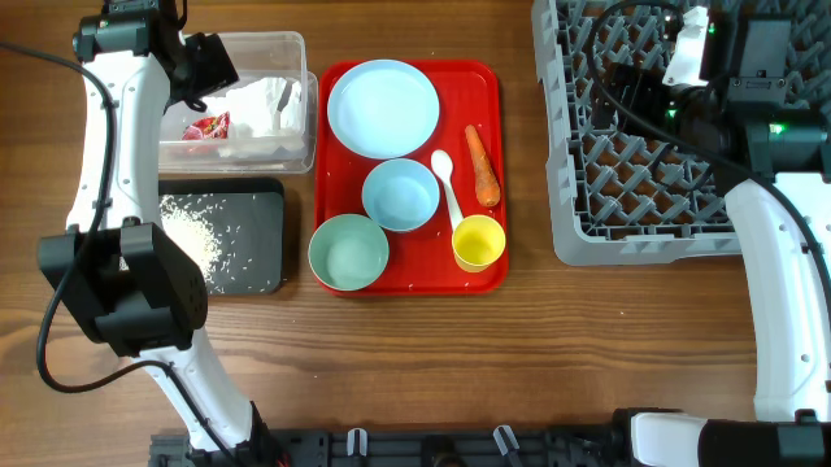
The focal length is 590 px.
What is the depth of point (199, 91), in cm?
73.3
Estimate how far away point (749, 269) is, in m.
0.458
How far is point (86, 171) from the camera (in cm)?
48.8
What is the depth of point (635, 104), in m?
0.609
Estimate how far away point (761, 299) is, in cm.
44.1
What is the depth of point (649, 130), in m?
0.622
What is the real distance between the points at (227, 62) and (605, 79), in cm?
46.1
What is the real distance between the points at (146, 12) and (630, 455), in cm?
69.4
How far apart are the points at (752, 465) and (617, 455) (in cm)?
32.2
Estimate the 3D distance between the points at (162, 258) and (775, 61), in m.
0.518
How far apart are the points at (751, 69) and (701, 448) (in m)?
0.313
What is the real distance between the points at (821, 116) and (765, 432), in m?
0.243
